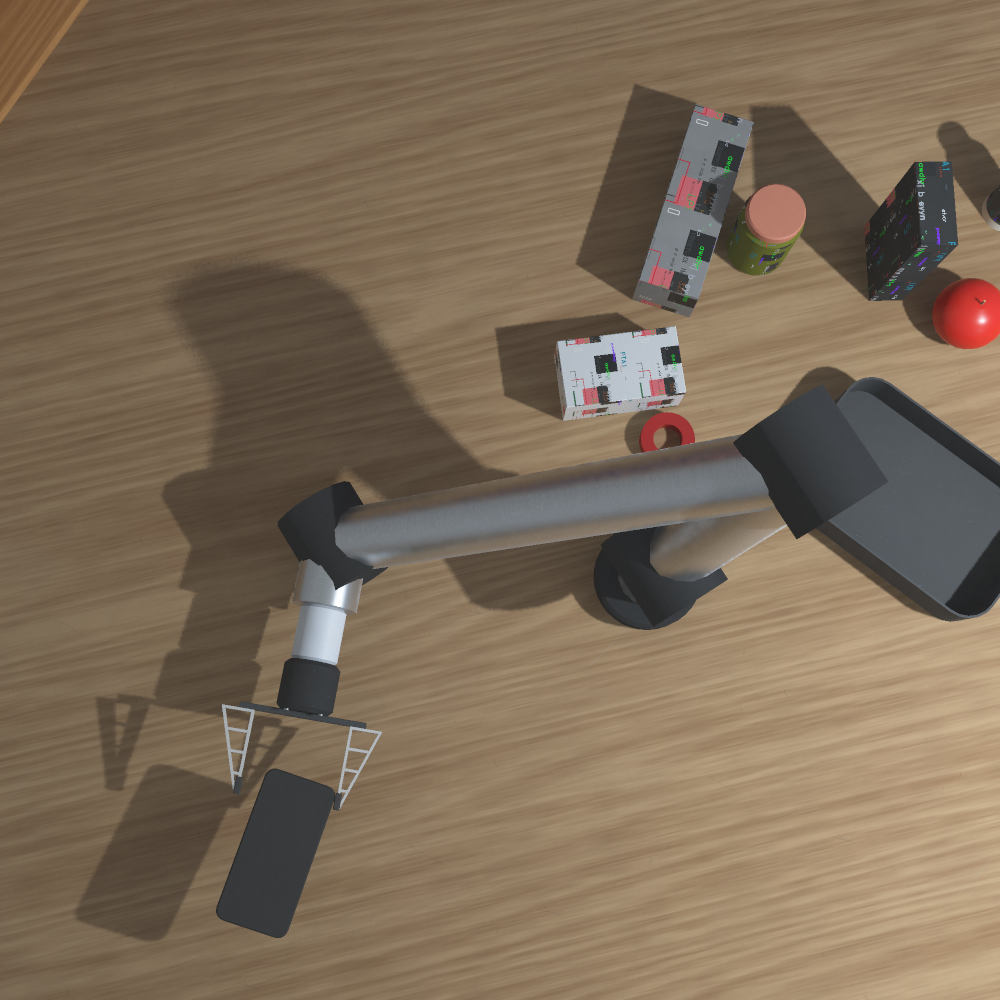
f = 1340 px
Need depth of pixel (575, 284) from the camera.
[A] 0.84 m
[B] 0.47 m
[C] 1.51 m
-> C
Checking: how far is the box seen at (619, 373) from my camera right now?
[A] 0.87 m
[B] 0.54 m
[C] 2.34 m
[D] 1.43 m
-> D
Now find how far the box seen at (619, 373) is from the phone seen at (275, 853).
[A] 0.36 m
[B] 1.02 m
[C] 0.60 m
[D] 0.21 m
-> C
